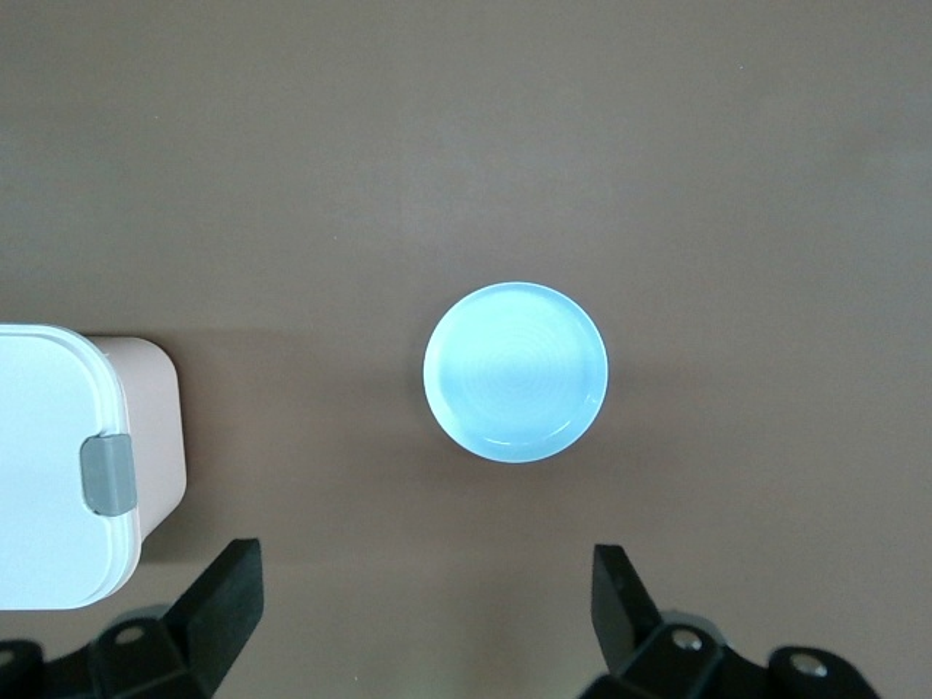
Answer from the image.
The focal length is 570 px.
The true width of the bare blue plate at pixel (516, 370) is 7.3 in.
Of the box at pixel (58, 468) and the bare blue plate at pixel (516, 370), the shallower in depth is the box.
